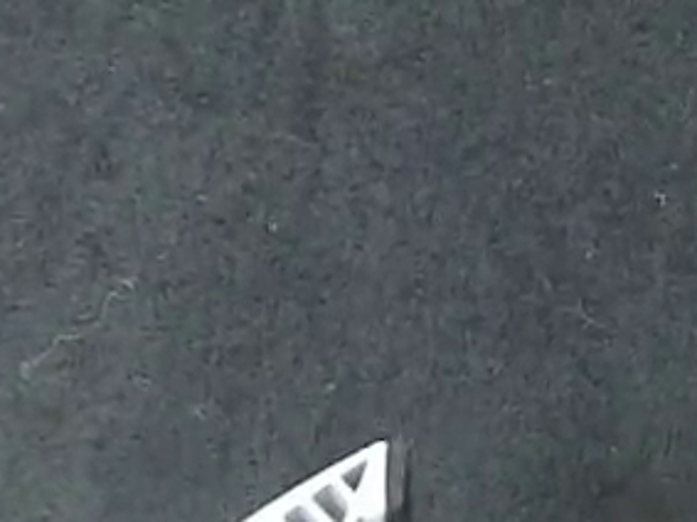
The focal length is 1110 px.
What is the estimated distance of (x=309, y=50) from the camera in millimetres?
243

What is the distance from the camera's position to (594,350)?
0.685 feet

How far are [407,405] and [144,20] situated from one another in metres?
0.104

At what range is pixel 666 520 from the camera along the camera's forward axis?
0.635ft

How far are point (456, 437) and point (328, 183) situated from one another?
5.9cm

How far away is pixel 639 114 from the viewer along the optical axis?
9.15 inches

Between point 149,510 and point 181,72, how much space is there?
3.69 inches

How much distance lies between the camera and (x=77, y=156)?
0.233 meters

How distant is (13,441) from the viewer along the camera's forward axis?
0.676ft

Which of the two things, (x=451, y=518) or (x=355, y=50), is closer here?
(x=451, y=518)

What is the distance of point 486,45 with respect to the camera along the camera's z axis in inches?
9.54

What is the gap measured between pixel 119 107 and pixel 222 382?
66mm

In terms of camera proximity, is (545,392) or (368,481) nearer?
(368,481)

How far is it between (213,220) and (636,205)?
8.5 cm

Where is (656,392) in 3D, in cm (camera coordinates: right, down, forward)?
(5.8, 2.5, 20.4)

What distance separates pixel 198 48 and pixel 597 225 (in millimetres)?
93

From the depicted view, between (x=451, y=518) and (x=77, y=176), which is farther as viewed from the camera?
(x=77, y=176)

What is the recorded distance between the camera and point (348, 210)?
0.225m

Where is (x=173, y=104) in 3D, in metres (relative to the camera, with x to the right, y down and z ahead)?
(-0.036, -0.032, 0.238)

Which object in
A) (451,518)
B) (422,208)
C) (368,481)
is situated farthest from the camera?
(422,208)

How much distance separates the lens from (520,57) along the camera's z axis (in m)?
0.241

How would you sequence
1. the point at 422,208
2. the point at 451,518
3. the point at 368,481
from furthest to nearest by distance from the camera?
the point at 422,208
the point at 451,518
the point at 368,481

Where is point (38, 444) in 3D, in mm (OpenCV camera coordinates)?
(-55, 33, 206)
